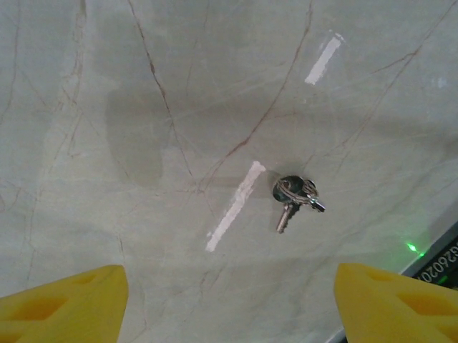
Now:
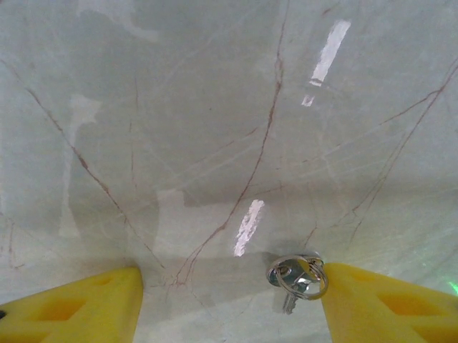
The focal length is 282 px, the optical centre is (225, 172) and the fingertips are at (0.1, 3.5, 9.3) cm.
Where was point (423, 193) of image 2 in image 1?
[394, 136]
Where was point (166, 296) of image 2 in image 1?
[186, 202]
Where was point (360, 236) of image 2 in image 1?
[344, 167]
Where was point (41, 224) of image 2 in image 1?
[104, 117]
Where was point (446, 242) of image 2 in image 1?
[406, 183]
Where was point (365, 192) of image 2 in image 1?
[353, 129]
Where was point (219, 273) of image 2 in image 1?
[233, 186]
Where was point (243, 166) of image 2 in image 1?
[270, 91]
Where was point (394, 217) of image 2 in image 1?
[371, 154]
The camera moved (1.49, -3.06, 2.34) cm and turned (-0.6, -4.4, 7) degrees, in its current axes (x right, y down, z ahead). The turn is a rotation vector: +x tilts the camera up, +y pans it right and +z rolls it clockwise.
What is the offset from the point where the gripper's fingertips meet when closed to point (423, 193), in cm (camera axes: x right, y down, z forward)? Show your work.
Same point in image 1: (394, 136)
Lens distortion: small
Corrected for the turn = (394, 136) rotated by (0.6, 4.4, -7) degrees = (419, 108)
Shift in y = 108 - 193 = -85 px
Pixels from centre = 108 - 172 = -64 px
Depth = (focal length × move down - pixels from centre × move ahead) / shift = (282 × (-3.06) - (-64) × 2.34) / (-85) = (-862.92 - (-149.76)) / (-85) = -713.16 / (-85) = 8.4 cm
Right of the camera = (x - centre x) × depth / focal length = (423 - 225) × 8.4 / 282 = 5.9 cm
Down from the camera = (y - centre y) × depth / focal length = (193 - 172) × 8.4 / 282 = 0.6 cm
Offset = (right, down, depth) - fingertips = (5.9, 0.6, 8.4) - (0.1, 3.5, 9.3) = (5.8, -2.9, -0.9) cm
Between the fingers? no
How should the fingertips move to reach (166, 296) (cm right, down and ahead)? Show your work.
Same point in image 1: (186, 202)
Lens distortion: small
Corrected for the turn = (186, 202) rotated by (0.6, 4.4, -7) degrees = (212, 202)
Shift in y = 202 - 296 = -94 px
Pixels from centre = 202 - 172 = 30 px
Depth = (focal length × move down - pixels from centre × move ahead) / shift = (282 × (-3.06) - 30 × 2.34) / (-94) = (-862.92 - 70.2) / (-94) = -933.12 / (-94) = 9.9 cm
Right of the camera = (x - centre x) × depth / focal length = (166 - 225) × 9.9 / 282 = -2.1 cm
Down from the camera = (y - centre y) × depth / focal length = (296 - 172) × 9.9 / 282 = 4.4 cm
Offset = (right, down, depth) - fingertips = (-2.1, 4.4, 9.9) - (0.1, 3.5, 9.3) = (-2.2, 0.9, 0.6) cm
Between the fingers? maybe
